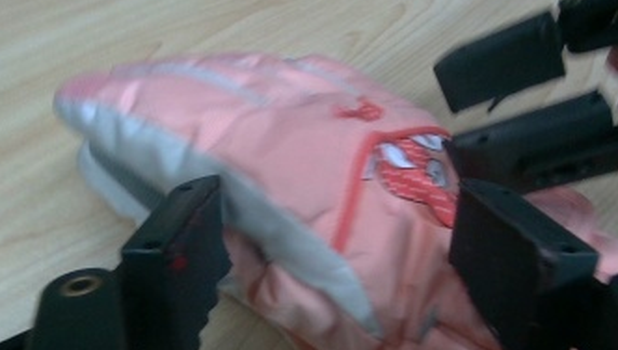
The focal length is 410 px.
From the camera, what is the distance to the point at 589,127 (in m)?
0.10

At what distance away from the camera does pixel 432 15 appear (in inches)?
11.13

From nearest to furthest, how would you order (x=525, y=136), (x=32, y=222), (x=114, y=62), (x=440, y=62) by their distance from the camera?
1. (x=525, y=136)
2. (x=440, y=62)
3. (x=32, y=222)
4. (x=114, y=62)

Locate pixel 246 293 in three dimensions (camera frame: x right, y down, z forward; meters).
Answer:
(-0.017, 0.033, 0.109)

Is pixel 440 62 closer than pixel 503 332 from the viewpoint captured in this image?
No

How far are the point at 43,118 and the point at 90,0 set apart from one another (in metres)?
0.09

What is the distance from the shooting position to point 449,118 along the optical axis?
9.30 inches

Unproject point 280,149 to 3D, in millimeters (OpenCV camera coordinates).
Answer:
(-8, -7, 107)

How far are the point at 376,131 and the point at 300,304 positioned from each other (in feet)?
0.19

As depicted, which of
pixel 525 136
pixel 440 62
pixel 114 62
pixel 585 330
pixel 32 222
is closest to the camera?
pixel 585 330

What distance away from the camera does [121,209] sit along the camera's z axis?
6.25 inches

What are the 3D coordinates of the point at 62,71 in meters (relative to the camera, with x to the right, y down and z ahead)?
(-0.134, -0.056, 0.218)

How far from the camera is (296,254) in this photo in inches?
4.21

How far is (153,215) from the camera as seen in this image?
0.08 meters

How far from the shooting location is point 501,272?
0.253ft

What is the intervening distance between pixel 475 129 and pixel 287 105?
0.06 metres

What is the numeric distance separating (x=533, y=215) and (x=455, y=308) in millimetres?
28

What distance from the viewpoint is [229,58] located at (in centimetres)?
15.9

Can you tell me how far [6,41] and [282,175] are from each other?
0.22 metres

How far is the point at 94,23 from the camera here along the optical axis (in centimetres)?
23.8

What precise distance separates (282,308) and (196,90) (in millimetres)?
74

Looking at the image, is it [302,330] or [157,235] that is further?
[302,330]

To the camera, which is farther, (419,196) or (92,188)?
(92,188)
